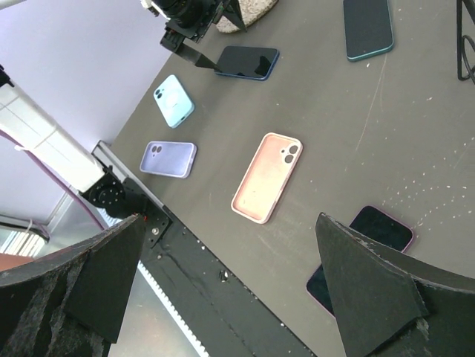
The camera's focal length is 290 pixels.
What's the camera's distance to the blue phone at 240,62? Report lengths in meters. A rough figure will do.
0.62 meters.
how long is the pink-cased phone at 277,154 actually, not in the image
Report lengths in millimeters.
153 millimeters.
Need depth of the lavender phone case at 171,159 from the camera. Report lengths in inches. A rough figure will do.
25 inches.
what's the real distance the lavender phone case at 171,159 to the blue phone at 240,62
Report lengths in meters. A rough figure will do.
0.25 meters.
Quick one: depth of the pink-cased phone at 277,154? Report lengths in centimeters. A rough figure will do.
50 centimeters.
